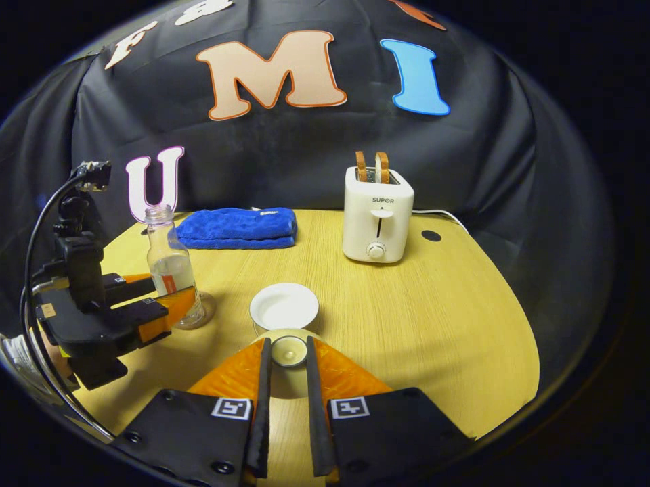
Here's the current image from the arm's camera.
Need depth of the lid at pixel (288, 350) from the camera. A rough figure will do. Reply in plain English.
The z-distance from the camera to the lid at pixel (288, 350) is 12 cm.
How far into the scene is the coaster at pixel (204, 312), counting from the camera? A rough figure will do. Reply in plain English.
The coaster at pixel (204, 312) sits 29 cm from the camera.
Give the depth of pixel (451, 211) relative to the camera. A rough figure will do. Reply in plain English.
The distance from the camera to pixel (451, 211) is 57 cm.
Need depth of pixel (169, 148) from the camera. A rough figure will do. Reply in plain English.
Pixel (169, 148) is at a depth of 54 cm.
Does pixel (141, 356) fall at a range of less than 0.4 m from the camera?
Yes
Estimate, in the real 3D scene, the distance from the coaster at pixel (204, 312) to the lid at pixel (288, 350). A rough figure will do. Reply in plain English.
The vector from the coaster at pixel (204, 312) to the lid at pixel (288, 350) has a length of 24 cm.
